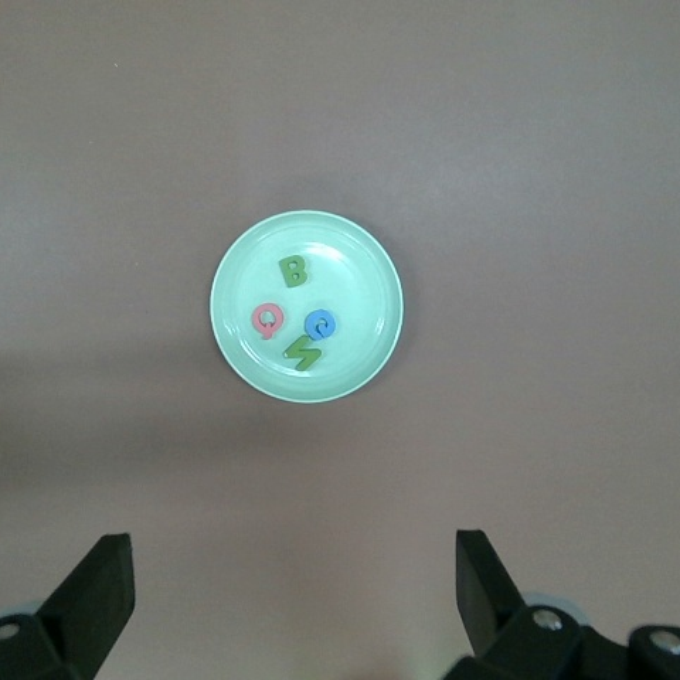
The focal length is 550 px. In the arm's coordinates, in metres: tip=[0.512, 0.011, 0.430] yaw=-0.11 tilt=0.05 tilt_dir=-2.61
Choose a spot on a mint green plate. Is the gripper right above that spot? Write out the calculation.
Mint green plate: pixel (374, 271)
Going straight down, the gripper lands at: (333, 339)
Error right in the image ≈ 0.044 m
Error up in the image ≈ 0.072 m
Image right, in the arm's axes = (cos(yaw), sin(yaw)) = (cos(-0.11), sin(-0.11)) = (0.994, -0.110)
Image up, in the arm's axes = (-sin(yaw), cos(yaw)) = (0.110, 0.994)
Move = error right · image right + error up · image up = 0.044 · (0.994, -0.110) + 0.072 · (0.110, 0.994) = (0.052, 0.067) m
Goal = tip + move = (0.512, 0.011) + (0.052, 0.067) = (0.564, 0.078) m
Distance to move = √(0.052² + 0.067²) = 0.085 m
Lined up (within 0.02 m)? 0.085 ≥ 0.02, so no
